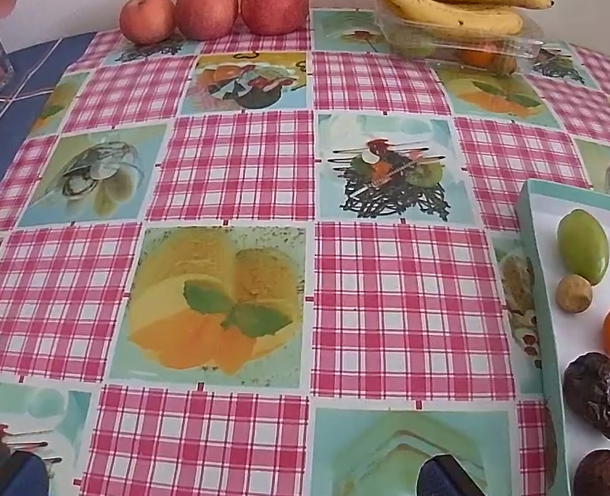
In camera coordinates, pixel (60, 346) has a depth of 25.0 centimeters.
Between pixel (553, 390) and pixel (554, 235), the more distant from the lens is pixel (554, 235).
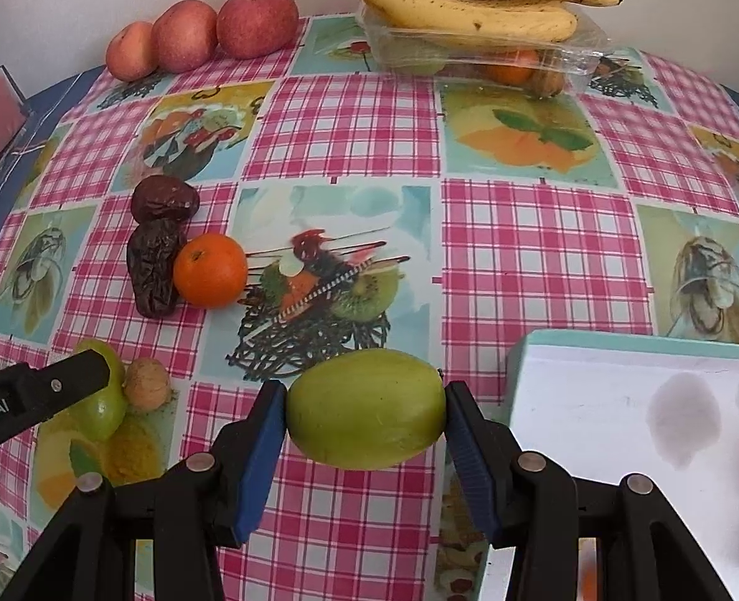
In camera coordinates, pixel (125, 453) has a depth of 16.3 centimeters.
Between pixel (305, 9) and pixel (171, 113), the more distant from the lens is pixel (305, 9).
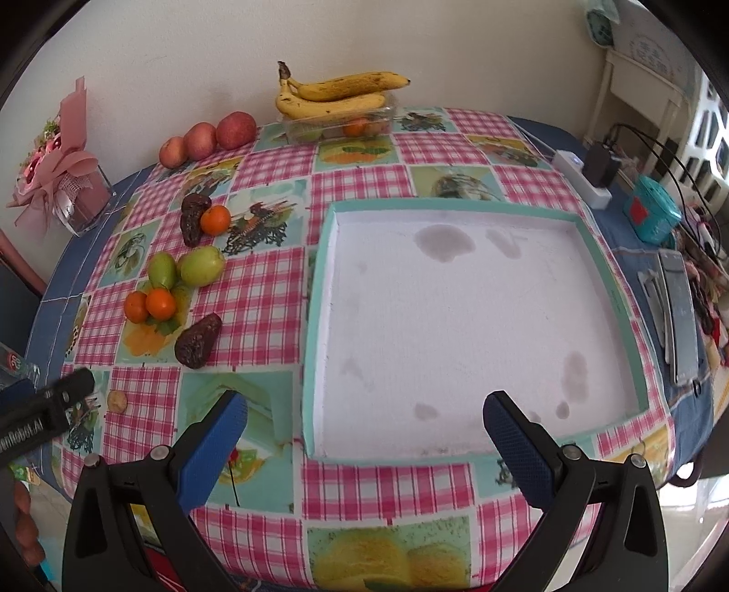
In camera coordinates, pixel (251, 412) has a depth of 20.3 centimeters.
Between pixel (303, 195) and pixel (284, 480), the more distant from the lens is pixel (303, 195).
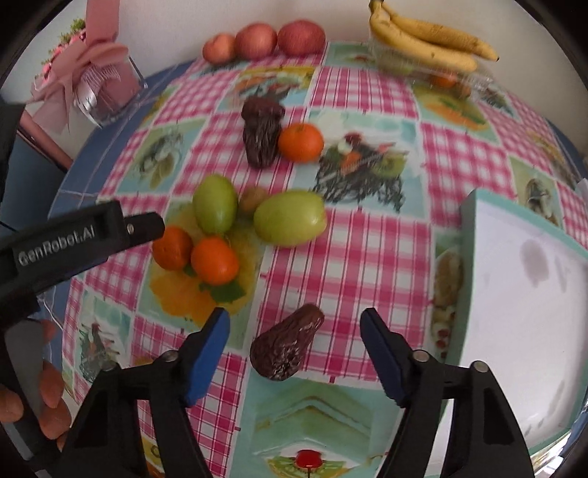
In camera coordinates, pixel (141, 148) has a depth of 24.9 centimeters.
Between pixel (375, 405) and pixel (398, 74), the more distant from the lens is pixel (398, 74).
